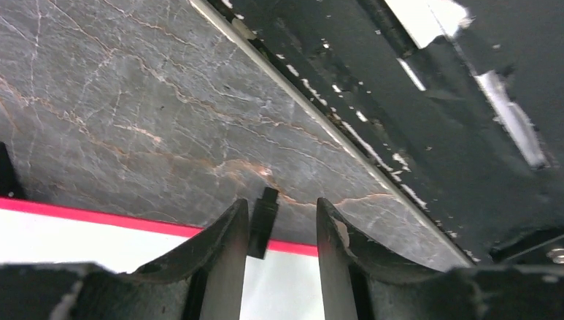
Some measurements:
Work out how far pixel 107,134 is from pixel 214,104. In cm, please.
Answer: roughly 6.3 cm
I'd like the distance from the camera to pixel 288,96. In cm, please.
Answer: 15.4 cm.
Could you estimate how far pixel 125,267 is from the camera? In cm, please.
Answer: Its depth is about 18.4 cm.
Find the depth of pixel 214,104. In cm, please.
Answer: It's roughly 15.7 cm from the lens.
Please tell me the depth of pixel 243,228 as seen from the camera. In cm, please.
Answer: That's 12.5 cm.
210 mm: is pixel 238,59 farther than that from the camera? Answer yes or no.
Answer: No
